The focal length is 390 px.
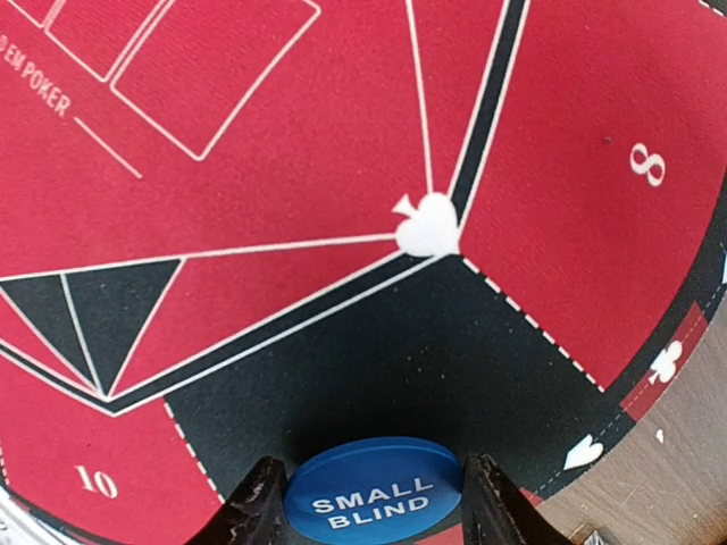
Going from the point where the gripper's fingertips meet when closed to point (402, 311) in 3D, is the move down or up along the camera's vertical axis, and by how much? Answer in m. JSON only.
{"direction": "up", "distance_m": 0.045}

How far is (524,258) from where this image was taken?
88mm

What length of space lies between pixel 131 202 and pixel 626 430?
165 millimetres

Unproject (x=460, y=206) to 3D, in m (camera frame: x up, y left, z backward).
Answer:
(0.014, -0.021, -0.085)

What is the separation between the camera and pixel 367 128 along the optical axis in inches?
3.16

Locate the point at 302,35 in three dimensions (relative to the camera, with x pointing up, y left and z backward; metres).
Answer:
(0.052, 0.015, -0.075)

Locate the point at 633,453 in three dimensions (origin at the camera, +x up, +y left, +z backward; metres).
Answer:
(-0.069, -0.099, -0.110)

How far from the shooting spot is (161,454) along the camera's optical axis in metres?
0.102

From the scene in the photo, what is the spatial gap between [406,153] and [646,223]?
6.9 centimetres

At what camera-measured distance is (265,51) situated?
7.5 cm

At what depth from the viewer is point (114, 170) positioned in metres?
0.081

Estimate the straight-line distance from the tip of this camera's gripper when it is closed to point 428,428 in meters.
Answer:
0.020

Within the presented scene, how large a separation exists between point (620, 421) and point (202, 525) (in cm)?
15.1

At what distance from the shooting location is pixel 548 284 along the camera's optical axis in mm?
90

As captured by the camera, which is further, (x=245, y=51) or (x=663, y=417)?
(x=663, y=417)

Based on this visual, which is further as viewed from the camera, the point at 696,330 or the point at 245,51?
the point at 696,330

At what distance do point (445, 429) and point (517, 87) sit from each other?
0.297ft

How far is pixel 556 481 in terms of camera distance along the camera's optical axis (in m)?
0.108

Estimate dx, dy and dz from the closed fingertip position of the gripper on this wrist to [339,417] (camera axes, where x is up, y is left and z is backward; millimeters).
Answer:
(15, 10, -6)

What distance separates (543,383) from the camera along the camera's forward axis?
0.097m

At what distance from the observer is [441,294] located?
9.0 centimetres

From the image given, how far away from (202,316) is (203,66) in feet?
0.199

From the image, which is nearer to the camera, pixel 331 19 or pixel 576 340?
pixel 331 19

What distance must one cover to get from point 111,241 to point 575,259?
0.119 meters

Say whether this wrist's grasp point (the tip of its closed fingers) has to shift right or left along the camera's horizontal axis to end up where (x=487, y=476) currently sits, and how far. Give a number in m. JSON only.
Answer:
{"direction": "right", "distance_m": 0.025}
